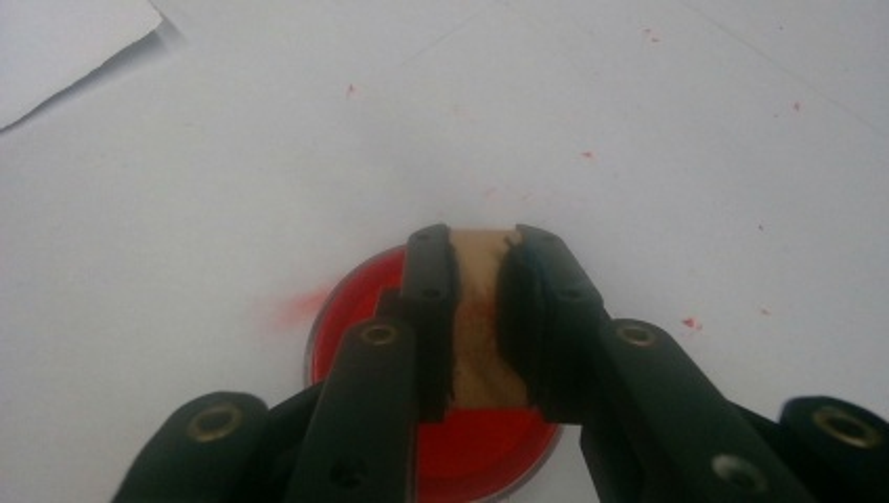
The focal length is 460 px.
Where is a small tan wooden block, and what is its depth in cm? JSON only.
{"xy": [481, 315], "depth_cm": 9.6}
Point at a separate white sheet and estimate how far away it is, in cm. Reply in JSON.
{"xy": [63, 36], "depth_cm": 18.4}
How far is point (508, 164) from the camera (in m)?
0.182
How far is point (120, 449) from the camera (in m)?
0.131
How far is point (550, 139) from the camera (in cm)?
18.8
